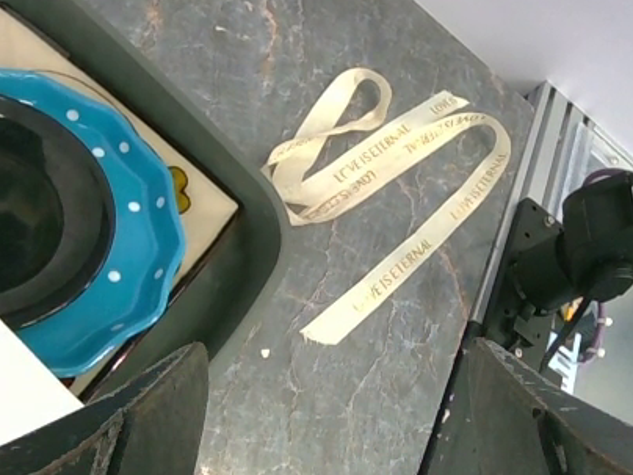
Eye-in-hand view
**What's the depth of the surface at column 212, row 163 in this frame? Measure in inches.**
about 17.0 inches

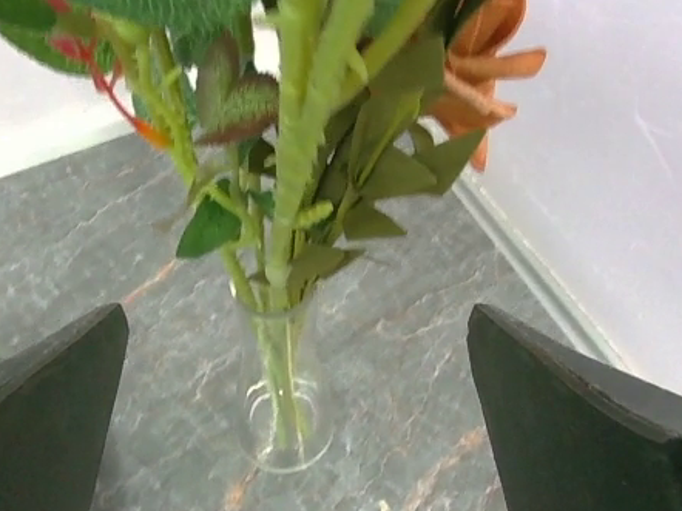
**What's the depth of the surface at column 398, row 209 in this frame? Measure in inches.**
about 20.4 inches

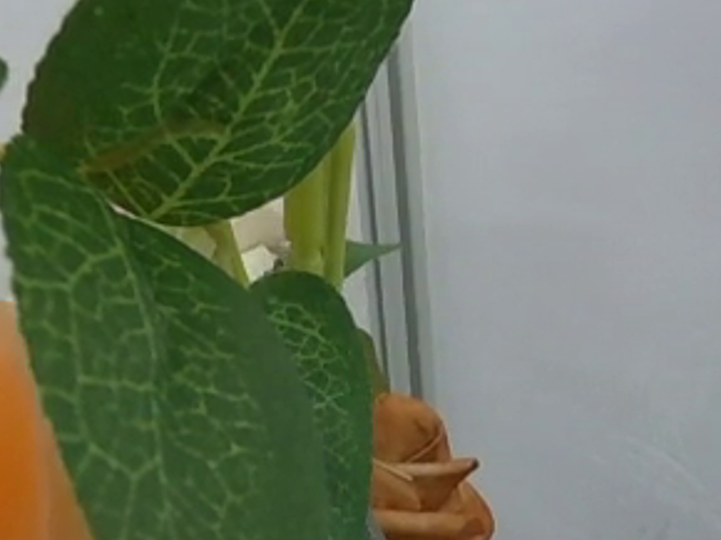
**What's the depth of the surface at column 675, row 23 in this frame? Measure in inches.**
about 17.0 inches

